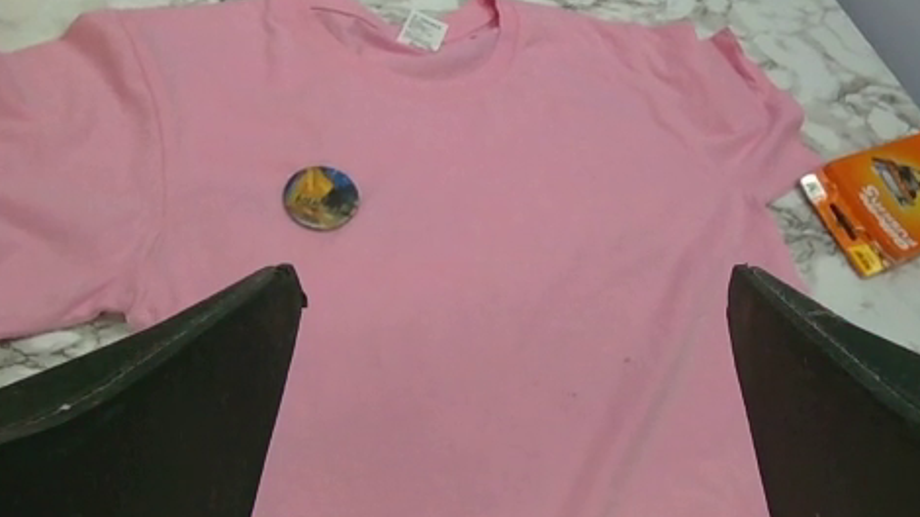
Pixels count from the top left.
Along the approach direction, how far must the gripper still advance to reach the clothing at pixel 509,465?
~7.1 centimetres.
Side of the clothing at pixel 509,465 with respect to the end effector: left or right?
Left.
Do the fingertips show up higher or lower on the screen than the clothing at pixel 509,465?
Higher.
